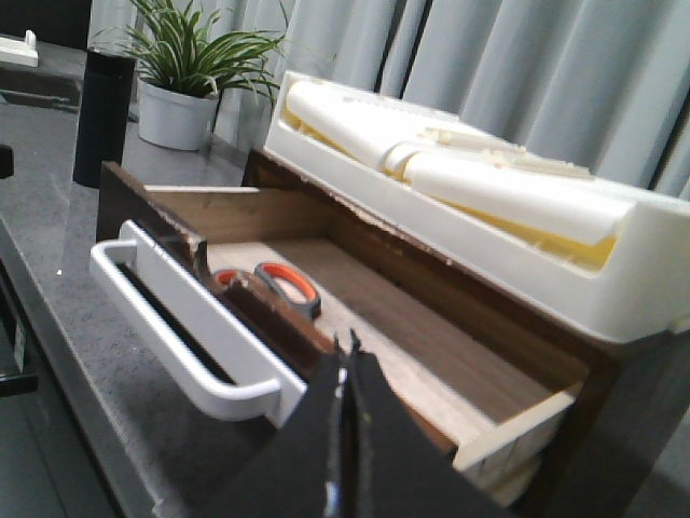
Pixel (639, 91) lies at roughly 703 millimeters from the camera.
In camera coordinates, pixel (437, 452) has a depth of 76 millimeters.
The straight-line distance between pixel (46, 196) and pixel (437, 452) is 822 millimeters.
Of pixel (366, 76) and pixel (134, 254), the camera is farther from pixel (366, 76).
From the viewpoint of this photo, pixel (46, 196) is 760 millimeters away.
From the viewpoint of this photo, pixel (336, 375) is 100 millimeters away.
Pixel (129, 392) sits 442 millimeters from the camera.
